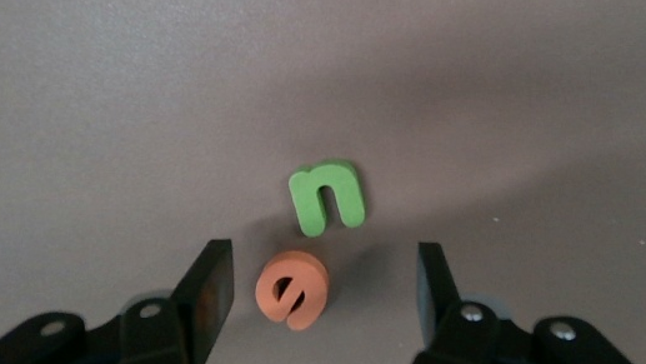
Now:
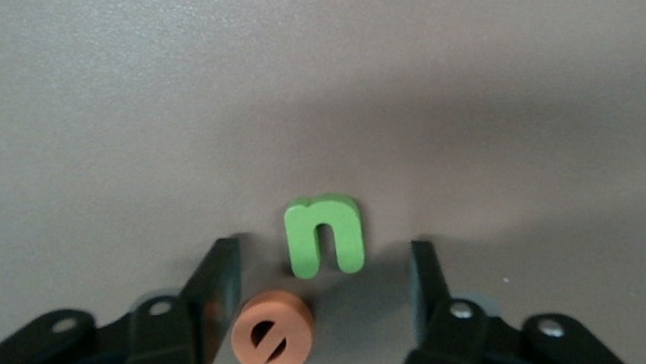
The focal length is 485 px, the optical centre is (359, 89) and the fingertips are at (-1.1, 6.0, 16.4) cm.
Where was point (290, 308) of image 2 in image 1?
[304, 264]
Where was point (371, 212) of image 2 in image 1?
[367, 171]
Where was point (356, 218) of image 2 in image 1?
[354, 178]
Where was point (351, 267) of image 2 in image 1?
[354, 221]
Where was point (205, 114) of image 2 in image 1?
[208, 100]
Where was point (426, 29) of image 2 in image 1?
[397, 0]
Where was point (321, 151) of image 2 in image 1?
[316, 122]
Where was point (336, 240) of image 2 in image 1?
[338, 199]
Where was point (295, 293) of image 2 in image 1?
[307, 250]
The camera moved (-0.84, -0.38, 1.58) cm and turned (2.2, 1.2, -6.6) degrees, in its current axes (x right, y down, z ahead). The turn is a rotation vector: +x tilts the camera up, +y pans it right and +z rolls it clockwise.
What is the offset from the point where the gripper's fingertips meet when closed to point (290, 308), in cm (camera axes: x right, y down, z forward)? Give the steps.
Match in image 1: (304, 264)
Lens distortion: small
With the camera's turn undone = (304, 264) rotated by (-2.2, -1.2, 6.6) degrees = (272, 278)
Parallax in y = 278 - 308 = -30 px
Pixels from centre = 278 - 89 = 189 px
Depth = (focal length * move down - pixels from centre * move ahead) / parallax = (485 * (-0.38) - 189 * 1.58) / (-30) = (-184.3 - 298.62) / (-30) = -482.92 / (-30) = 16.1 cm
Right of the camera = (x - centre x) * depth / focal length = (290 - 359) * 16.1 / 485 = -2.3 cm
Down from the camera = (y - centre y) * depth / focal length = (308 - 89) * 16.1 / 485 = 7.3 cm
Offset = (right, down, depth) - fingertips = (-2.3, 7.3, 16.1) - (-1.1, 6.0, 16.4) = (-1.2, 1.3, -0.3) cm
If I closed now, would that point be between the fingertips? maybe
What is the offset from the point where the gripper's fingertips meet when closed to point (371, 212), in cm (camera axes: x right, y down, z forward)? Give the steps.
Match in image 1: (367, 171)
Lens distortion: small
With the camera's turn undone = (367, 171) rotated by (-2.2, -1.2, 6.6) degrees = (346, 190)
Parallax in x = 346 - 371 = -25 px
Pixels from centre = 346 - 359 = -13 px
Depth = (focal length * move right - pixels from centre * move ahead) / parallax = (485 * (-0.84) - (-13) * 1.58) / (-25) = (-407.4 - (-20.54)) / (-25) = -386.86 / (-25) = 15.5 cm
Right of the camera = (x - centre x) * depth / focal length = (371 - 359) * 15.5 / 485 = 0.4 cm
Down from the camera = (y - centre y) * depth / focal length = (212 - 89) * 15.5 / 485 = 3.9 cm
Offset = (right, down, depth) - fingertips = (0.4, 3.9, 15.5) - (-1.1, 6.0, 16.4) = (1.5, -2.1, -0.9) cm
If I closed now, would that point be between the fingertips? no
